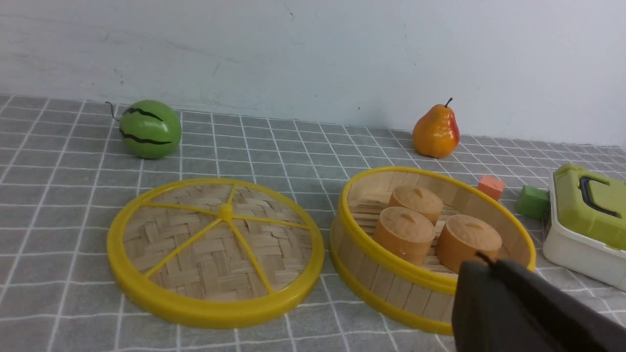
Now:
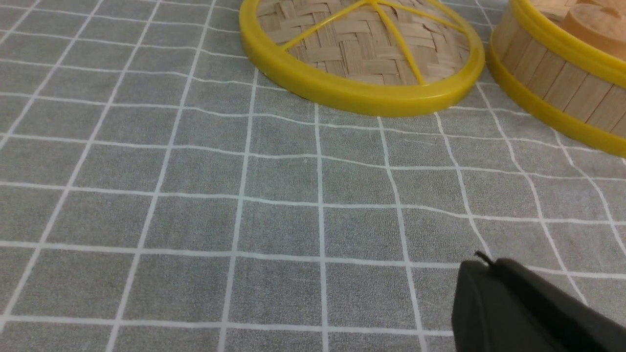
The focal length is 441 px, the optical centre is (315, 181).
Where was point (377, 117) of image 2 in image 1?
[234, 330]
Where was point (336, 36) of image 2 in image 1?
[195, 257]
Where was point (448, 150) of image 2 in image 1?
out of view
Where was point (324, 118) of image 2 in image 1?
[186, 340]
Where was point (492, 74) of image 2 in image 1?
[333, 263]
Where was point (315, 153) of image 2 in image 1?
out of view
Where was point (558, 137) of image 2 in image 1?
[385, 321]
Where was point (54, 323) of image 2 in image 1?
out of view
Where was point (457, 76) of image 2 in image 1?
[301, 278]
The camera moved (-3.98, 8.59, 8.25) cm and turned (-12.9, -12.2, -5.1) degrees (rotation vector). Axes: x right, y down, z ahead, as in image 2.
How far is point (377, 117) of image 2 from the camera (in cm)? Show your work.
In image 1: (234, 330)
Lens distortion: small
With the camera's turn undone = (234, 330) rotated by (12.9, 12.2, 5.1) degrees = (323, 221)
Disparity in y = 221 - 117 = 104 px
Pixels from centre = 221 - 181 = 40 px
Depth = (focal length * move down - pixels from centre * move ahead) / disparity = (441 * 8.59 - 40 * 8.25) / 104 = (3788.19 - 330) / 104 = 3458.19 / 104 = 33.3 cm
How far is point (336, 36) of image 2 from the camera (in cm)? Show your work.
In image 1: (195, 257)
Lens distortion: small
With the camera's turn undone = (195, 257) rotated by (12.9, 12.2, 5.1) degrees = (291, 149)
Disparity in y = 149 - 36 = 113 px
Pixels from centre = 149 - 181 = -32 px
Depth = (focal length * move down - pixels from centre * move ahead) / disparity = (441 * 8.59 - (-32) * 8.25) / 113 = (3788.19 - (-264)) / 113 = 4052.19 / 113 = 35.9 cm
